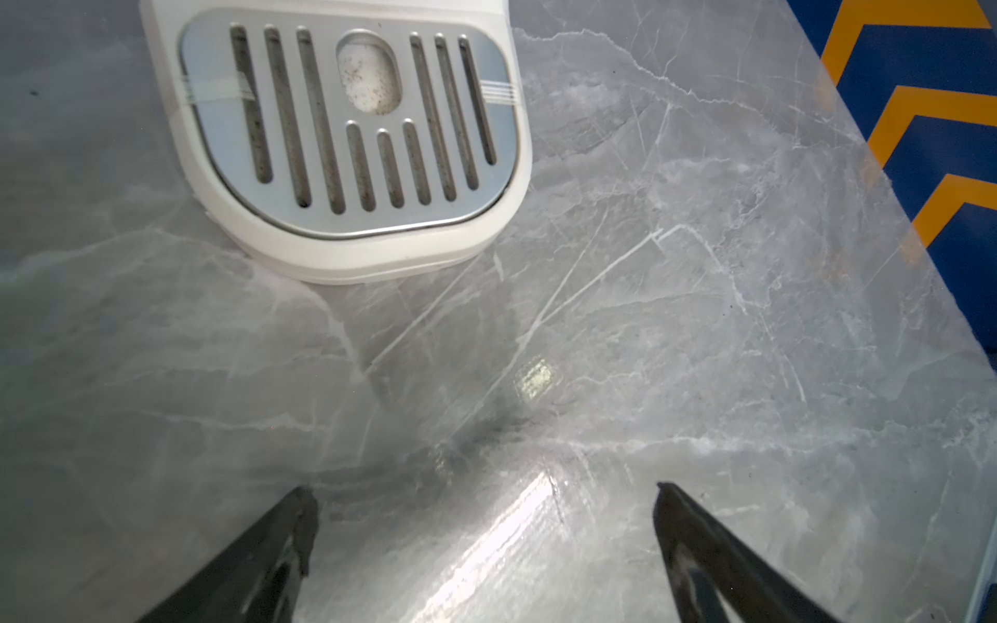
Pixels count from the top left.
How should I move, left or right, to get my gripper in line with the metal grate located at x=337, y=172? left
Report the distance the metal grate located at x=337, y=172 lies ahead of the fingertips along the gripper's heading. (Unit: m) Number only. 0.05
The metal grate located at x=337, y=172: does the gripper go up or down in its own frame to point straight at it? up
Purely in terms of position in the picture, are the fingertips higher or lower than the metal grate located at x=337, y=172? lower
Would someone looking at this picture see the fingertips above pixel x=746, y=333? no
